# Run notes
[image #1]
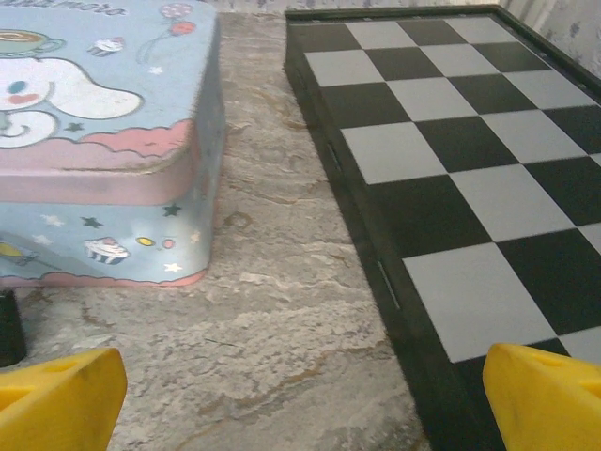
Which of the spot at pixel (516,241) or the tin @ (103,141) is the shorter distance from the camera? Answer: the tin @ (103,141)
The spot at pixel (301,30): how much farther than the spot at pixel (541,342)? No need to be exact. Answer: 0.13 meters
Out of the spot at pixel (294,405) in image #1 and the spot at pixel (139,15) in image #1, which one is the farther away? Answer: the spot at pixel (139,15) in image #1
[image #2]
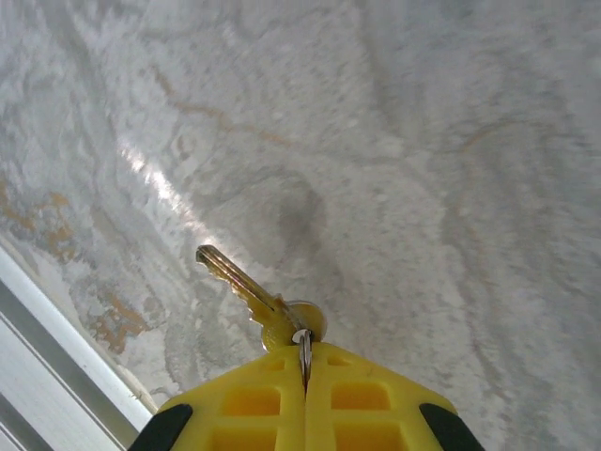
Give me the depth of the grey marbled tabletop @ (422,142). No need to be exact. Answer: 0.10 meters
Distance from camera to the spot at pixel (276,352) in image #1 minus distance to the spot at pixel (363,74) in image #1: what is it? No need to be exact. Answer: -0.07 meters
